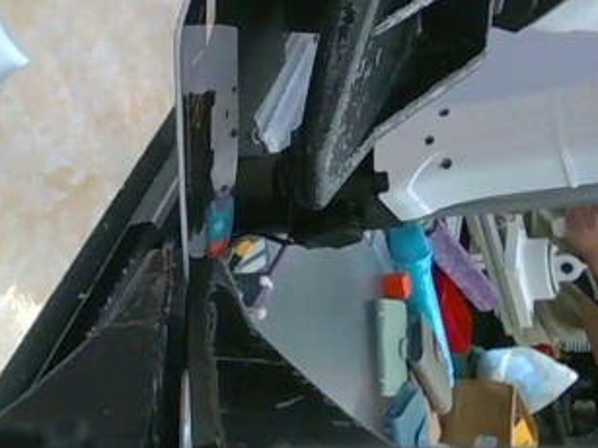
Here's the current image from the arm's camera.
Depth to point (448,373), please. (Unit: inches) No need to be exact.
43

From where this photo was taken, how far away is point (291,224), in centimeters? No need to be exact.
61

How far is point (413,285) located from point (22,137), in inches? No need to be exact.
26

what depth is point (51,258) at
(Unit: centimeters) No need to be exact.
48

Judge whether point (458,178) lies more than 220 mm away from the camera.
Yes.

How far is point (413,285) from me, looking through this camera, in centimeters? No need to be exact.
104

